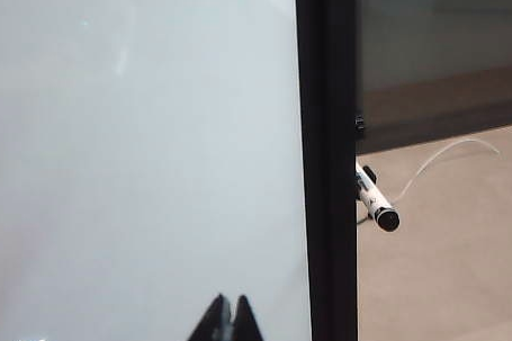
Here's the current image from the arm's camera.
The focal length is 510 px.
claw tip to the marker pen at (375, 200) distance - 278 mm
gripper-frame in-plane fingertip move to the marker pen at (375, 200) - right: 72 mm, down: 165 mm
